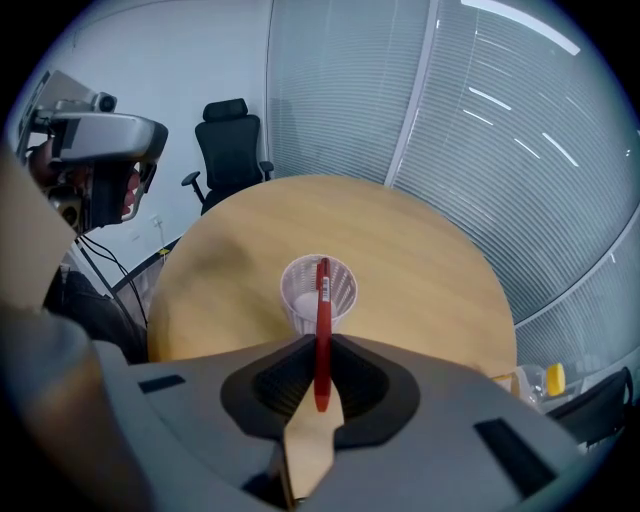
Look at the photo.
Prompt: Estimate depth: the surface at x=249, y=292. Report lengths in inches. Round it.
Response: 10 inches.

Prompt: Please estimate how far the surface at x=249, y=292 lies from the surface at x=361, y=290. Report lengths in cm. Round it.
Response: It comes to 20 centimeters.

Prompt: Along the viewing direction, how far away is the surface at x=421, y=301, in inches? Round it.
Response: About 10 inches.

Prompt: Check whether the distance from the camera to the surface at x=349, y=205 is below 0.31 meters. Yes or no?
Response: no

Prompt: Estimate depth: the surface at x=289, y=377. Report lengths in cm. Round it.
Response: Estimated at 7 centimeters.

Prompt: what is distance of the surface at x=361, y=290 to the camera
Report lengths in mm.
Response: Somewhere near 270 millimeters.

